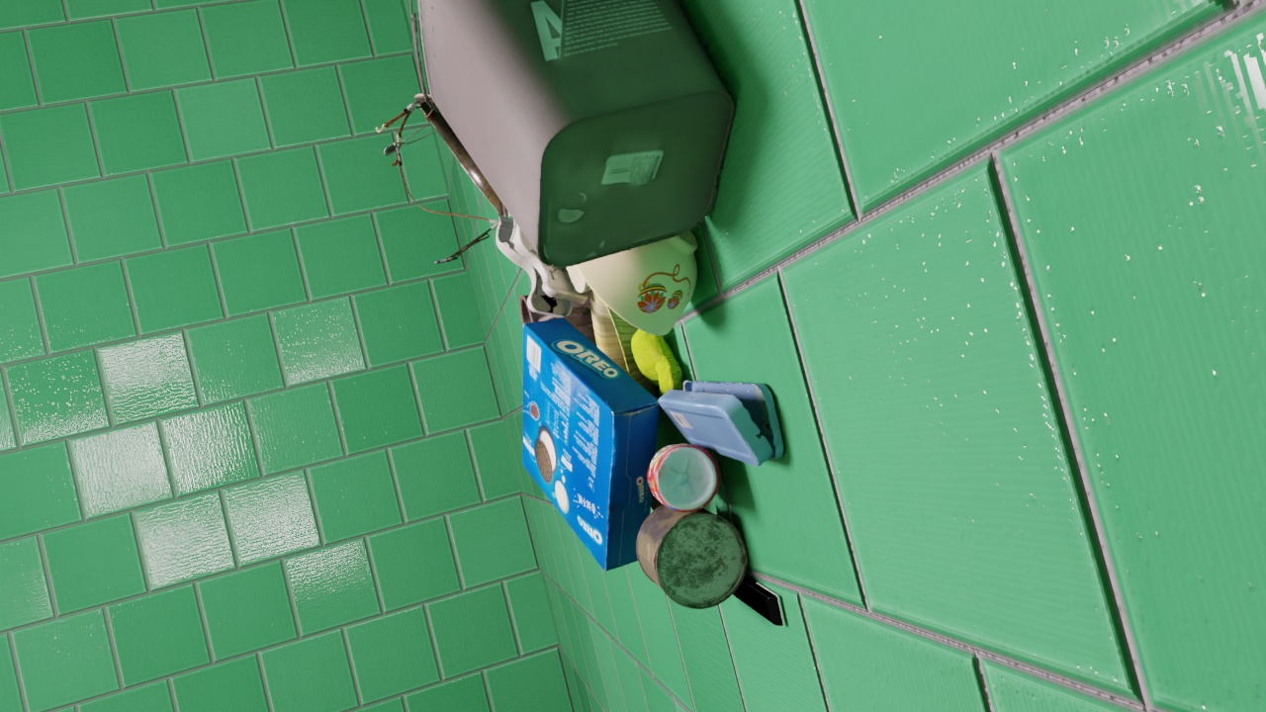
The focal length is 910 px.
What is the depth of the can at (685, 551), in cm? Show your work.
Opposite edges: (637, 557), (748, 557)
Physical size ≈ 10.7 cm
Size in the image = 748 - 637 = 111 px
Distance = focal length * physical size / size in the image = 910 * 10.7 / 111 = 87.7 cm
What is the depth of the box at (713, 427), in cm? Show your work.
Opposite edges: (660, 407), (777, 412)
Physical size ≈ 10.3 cm
Size in the image = sqrt((777 - 660)^2 + (412 - 407)^2) = 117 px
Distance = focal length * physical size / size in the image = 910 * 10.3 / 117 = 80.1 cm
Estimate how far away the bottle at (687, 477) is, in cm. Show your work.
Opposite edges: (646, 477), (718, 477)
Physical size ≈ 6.9 cm
Size in the image = 718 - 646 = 72 px
Distance = focal length * physical size / size in the image = 910 * 6.9 / 72 = 87.2 cm
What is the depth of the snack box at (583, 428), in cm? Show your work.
Opposite edges: (529, 323), (633, 561)
Physical size ≈ 29.0 cm
Size in the image = sqrt((633 - 529)^2 + (561 - 323)^2) = 260 px
Distance = focal length * physical size / size in the image = 910 * 29.0 / 260 = 101.5 cm
